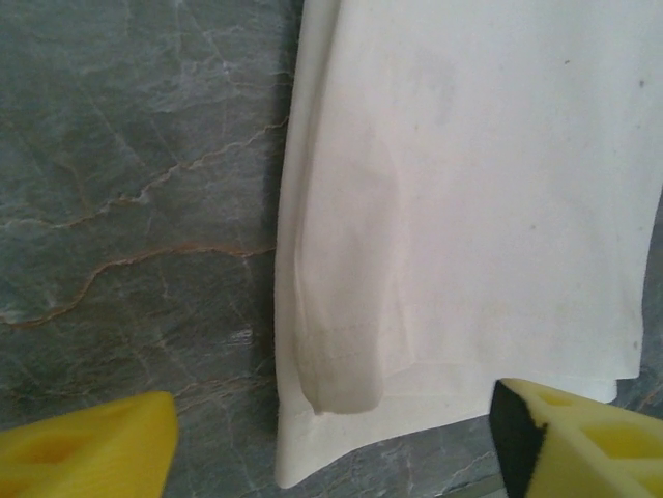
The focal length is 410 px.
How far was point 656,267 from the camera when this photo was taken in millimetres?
222

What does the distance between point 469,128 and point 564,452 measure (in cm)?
10.6

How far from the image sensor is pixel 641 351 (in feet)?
0.768

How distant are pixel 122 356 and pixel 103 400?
0.013 metres

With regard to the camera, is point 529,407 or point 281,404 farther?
point 281,404

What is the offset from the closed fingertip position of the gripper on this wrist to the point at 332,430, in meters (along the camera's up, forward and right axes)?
(-0.022, 0.034, 0.001)

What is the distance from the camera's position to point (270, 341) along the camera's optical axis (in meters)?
0.125

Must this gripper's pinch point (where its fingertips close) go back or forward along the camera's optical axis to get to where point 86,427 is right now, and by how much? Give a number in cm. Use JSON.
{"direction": "back", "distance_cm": 2.1}

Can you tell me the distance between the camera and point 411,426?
0.149 m

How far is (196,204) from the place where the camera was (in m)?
0.107

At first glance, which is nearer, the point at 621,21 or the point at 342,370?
the point at 342,370

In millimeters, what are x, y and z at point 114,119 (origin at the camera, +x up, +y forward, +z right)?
(30, 95, -50)

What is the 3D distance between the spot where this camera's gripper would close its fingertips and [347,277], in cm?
3.4

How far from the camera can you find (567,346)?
0.193 meters

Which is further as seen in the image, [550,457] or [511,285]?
[511,285]

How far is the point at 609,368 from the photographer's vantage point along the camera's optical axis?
0.705 feet

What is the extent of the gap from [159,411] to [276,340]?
0.040 m

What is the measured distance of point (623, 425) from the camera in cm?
7.0

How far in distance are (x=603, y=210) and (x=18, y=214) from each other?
0.220m

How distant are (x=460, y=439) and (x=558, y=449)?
121mm

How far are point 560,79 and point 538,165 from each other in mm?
34

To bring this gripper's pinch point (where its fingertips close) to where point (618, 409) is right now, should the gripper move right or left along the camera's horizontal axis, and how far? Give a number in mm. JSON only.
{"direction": "right", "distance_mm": 53}

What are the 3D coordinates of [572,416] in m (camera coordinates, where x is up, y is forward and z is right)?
(-0.030, 0.072, 0.044)

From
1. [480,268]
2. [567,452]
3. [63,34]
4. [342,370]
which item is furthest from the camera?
[480,268]

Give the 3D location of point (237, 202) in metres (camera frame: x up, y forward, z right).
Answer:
(0.013, 0.112, -0.024)

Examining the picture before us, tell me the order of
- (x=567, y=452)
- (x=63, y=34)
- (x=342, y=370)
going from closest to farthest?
1. (x=567, y=452)
2. (x=63, y=34)
3. (x=342, y=370)

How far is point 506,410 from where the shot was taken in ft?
0.281
